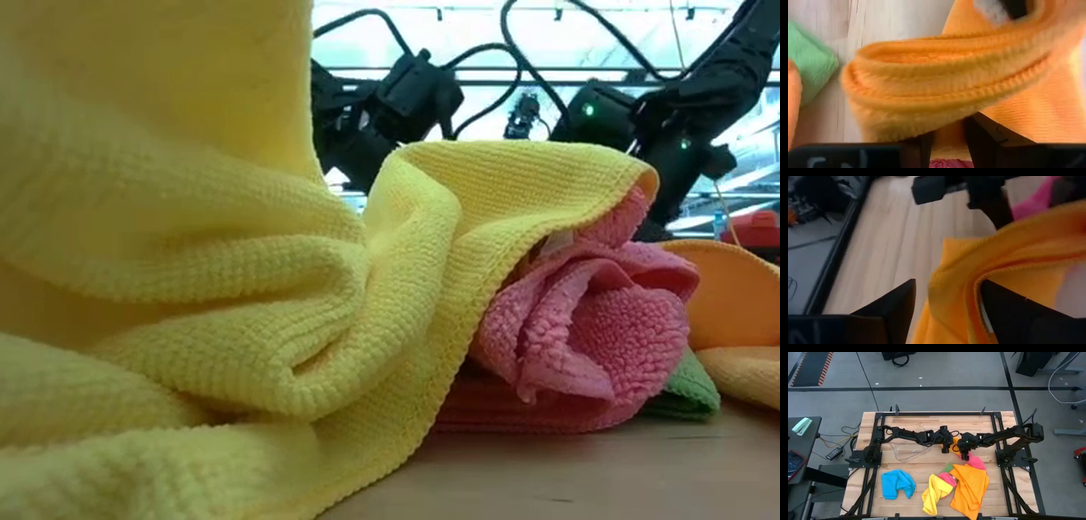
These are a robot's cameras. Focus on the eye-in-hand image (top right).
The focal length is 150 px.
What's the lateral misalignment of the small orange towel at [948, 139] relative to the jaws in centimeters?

0.3 centimeters to the left

